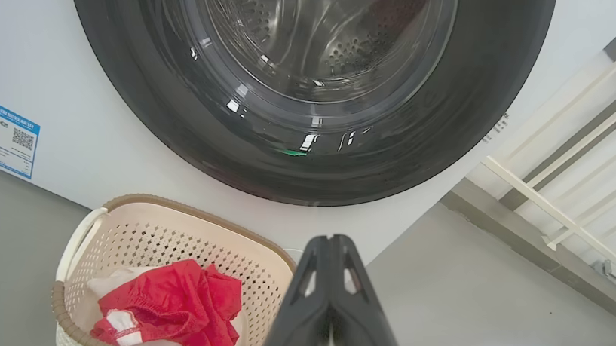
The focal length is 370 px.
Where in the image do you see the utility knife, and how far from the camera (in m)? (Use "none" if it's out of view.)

none

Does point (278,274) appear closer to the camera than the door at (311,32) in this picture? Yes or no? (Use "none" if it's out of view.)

no

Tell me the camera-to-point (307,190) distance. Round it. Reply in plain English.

The depth is 0.49 metres.

